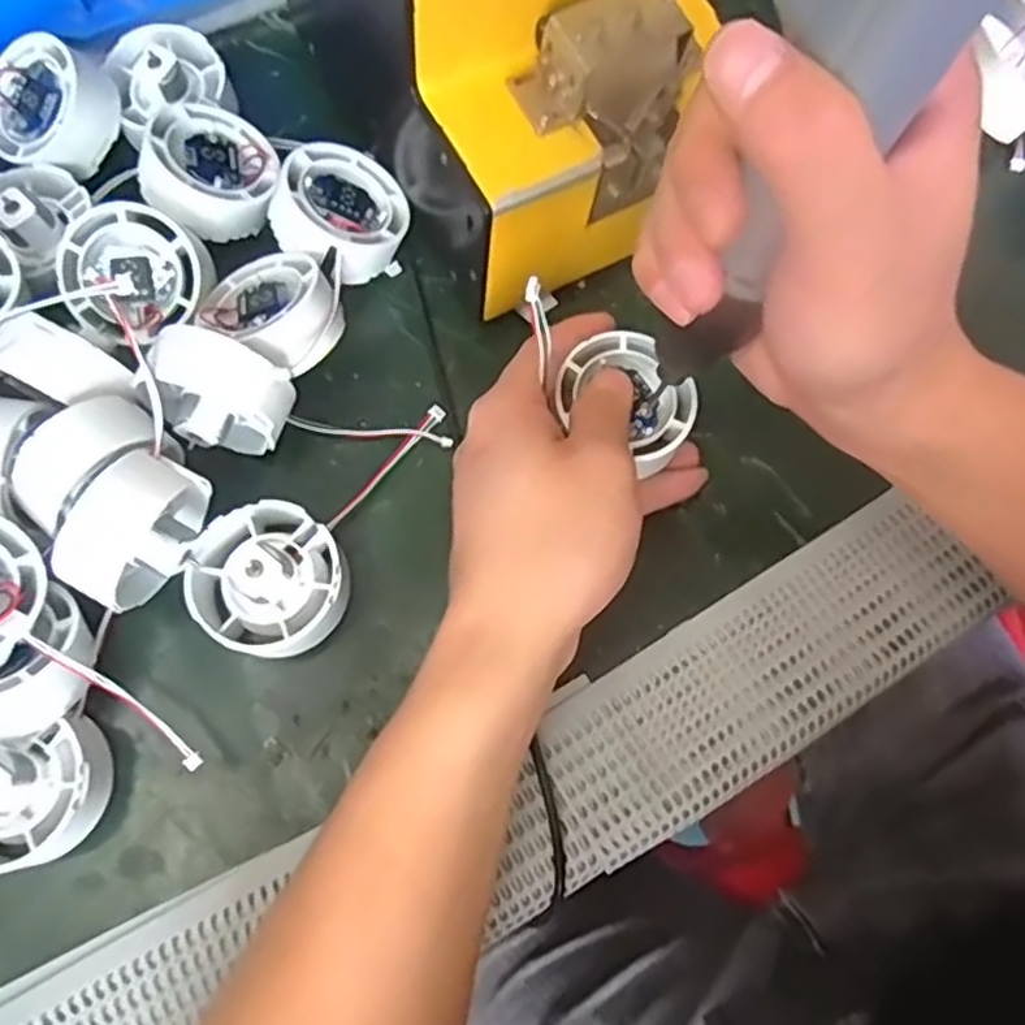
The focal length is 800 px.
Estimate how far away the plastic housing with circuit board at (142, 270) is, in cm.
32.0
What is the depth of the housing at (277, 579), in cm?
29.1
